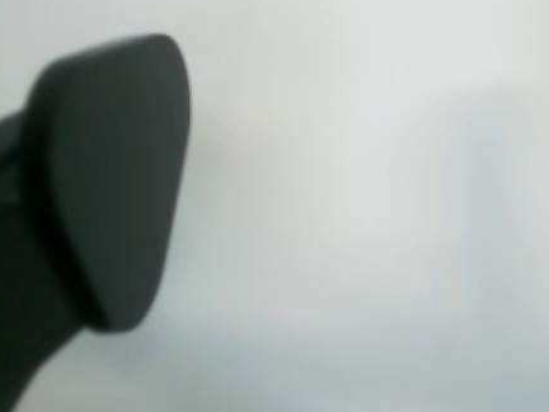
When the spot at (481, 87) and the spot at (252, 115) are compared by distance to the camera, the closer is the spot at (481, 87).
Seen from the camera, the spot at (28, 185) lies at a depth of 8.1 cm.
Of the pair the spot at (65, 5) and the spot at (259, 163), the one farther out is the spot at (65, 5).
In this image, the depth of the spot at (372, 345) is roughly 22.2 cm.
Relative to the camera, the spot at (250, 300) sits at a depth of 26.2 cm.
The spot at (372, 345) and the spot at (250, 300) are 5.6 cm apart.
